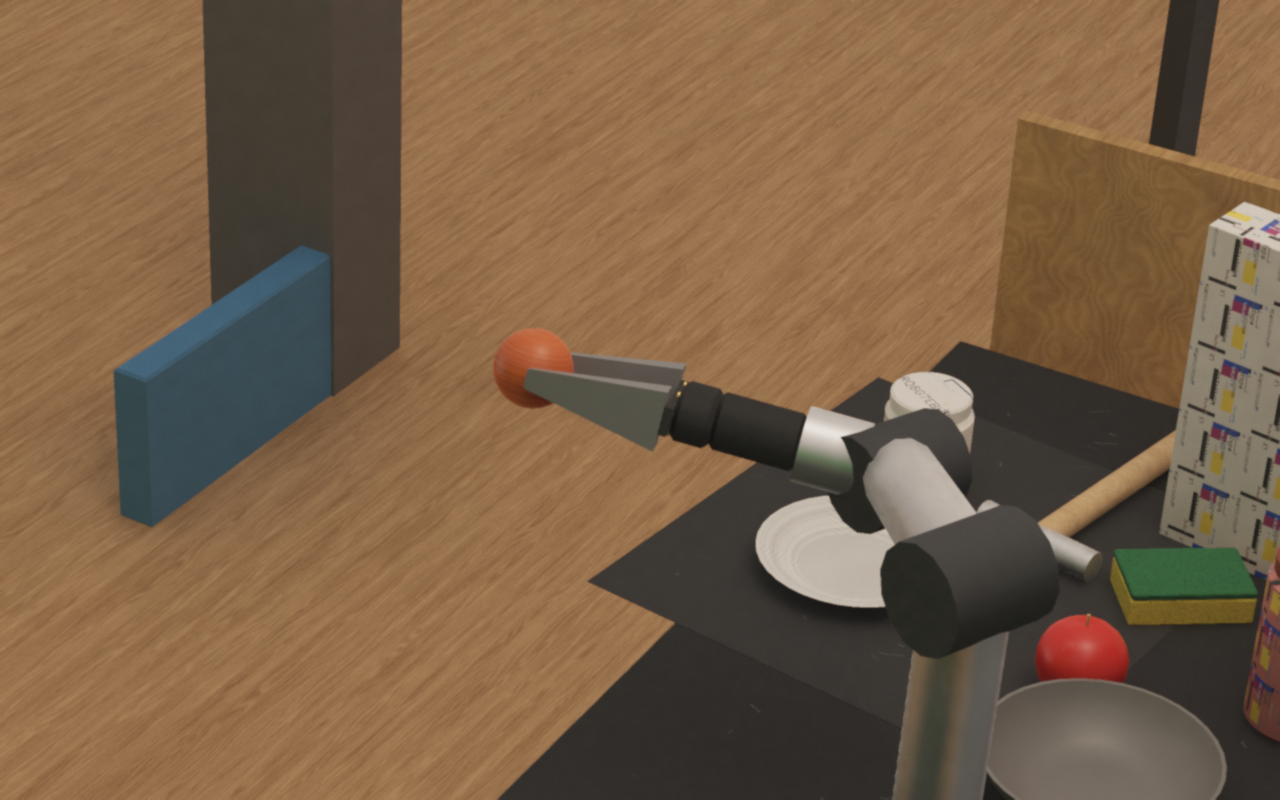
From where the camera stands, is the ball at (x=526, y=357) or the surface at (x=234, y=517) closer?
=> the ball at (x=526, y=357)
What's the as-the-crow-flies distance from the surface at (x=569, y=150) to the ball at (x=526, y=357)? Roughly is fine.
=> 2.9 m
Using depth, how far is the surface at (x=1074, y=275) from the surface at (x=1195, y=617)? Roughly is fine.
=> 0.5 m
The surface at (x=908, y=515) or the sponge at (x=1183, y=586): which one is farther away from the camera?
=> the sponge at (x=1183, y=586)
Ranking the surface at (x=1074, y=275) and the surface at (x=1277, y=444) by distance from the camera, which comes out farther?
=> the surface at (x=1074, y=275)
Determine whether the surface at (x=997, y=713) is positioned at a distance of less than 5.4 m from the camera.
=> yes
